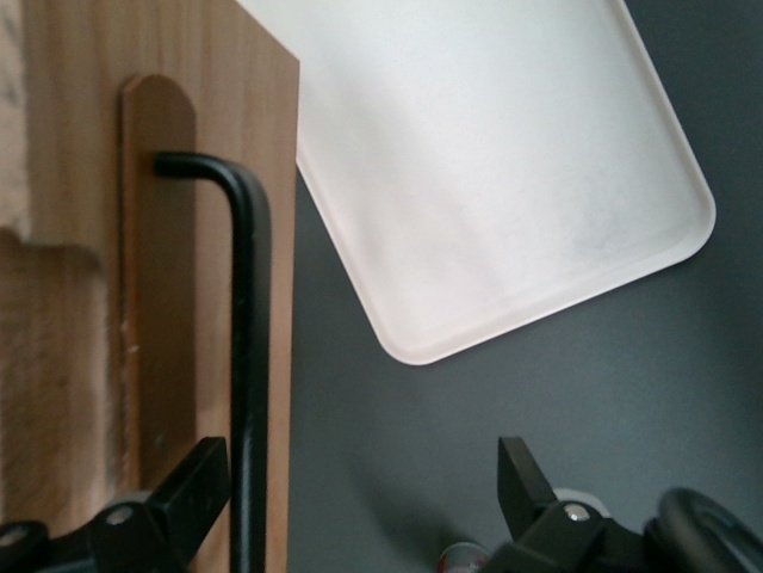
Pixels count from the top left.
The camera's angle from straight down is 16 deg.
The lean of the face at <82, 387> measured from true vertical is 7 deg.
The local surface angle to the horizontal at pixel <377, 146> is 1 deg.
